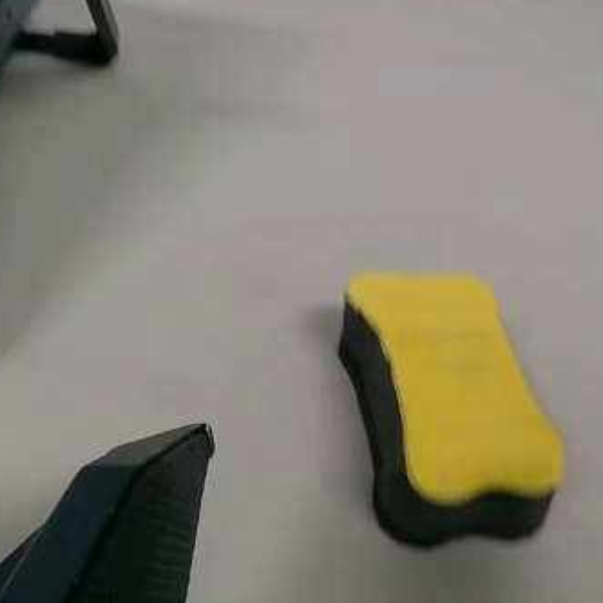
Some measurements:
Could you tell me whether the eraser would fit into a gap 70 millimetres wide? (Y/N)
Y.
